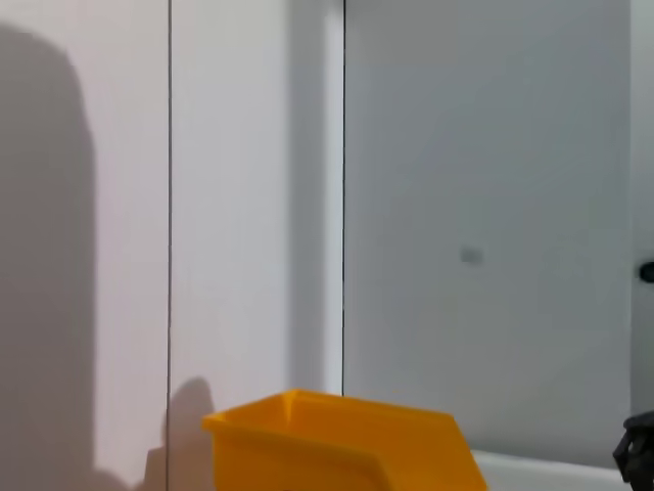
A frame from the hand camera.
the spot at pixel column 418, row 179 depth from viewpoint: 91.9 cm
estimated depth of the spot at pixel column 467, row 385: 89.3 cm
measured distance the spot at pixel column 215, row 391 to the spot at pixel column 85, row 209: 25.7 cm
